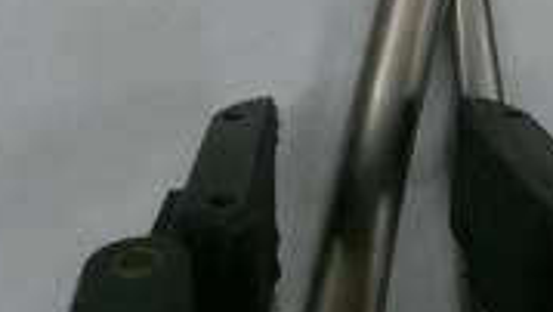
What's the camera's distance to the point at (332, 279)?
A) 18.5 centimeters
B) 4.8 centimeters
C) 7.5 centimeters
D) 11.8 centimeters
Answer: D) 11.8 centimeters
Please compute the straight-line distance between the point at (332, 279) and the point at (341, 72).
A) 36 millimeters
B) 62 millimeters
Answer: A) 36 millimeters
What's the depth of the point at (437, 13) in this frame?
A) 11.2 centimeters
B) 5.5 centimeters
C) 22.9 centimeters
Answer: A) 11.2 centimeters
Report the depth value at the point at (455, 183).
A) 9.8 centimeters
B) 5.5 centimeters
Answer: A) 9.8 centimeters
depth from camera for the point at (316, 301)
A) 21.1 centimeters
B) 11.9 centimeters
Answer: B) 11.9 centimeters
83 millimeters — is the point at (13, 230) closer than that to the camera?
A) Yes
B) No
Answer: B) No
